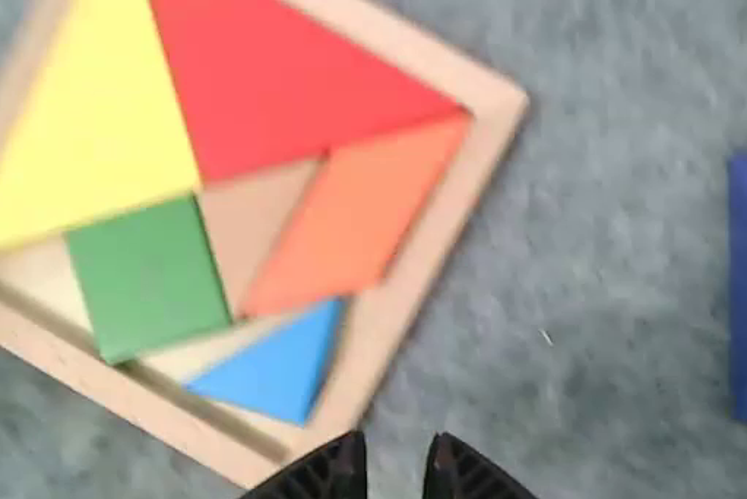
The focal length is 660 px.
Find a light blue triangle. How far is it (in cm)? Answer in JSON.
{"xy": [278, 370], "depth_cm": 17.2}
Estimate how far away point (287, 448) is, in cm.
17.7
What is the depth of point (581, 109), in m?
0.17
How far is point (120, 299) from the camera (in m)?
0.17
